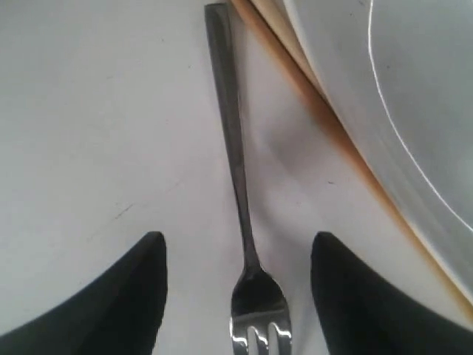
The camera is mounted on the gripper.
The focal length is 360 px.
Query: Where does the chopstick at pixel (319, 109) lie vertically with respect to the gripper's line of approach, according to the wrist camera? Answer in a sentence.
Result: Looking through the wrist camera, the vertical separation between the gripper's forward line and the chopstick at pixel (319, 109) is 1.5 inches up.
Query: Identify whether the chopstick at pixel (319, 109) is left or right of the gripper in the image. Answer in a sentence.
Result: The chopstick at pixel (319, 109) lies to the gripper's right.
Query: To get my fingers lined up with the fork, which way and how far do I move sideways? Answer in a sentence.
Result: For the fingers to line up with the fork, the hand should shift 0.3 inches right.
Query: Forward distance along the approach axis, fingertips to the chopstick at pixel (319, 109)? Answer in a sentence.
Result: The along-axis distance from the fingertips to the chopstick at pixel (319, 109) works out to 2.0 inches.
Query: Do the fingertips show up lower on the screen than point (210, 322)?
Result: No.
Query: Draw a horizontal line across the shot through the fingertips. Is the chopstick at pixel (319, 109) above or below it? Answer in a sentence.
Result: The chopstick at pixel (319, 109) appears above the fingertips in the shot.
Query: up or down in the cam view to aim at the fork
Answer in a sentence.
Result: In the gripper's camera frame, the direction toward the fork is down.
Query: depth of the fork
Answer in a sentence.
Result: Seen from the camera, the fork lies at a depth of 5.6 inches.
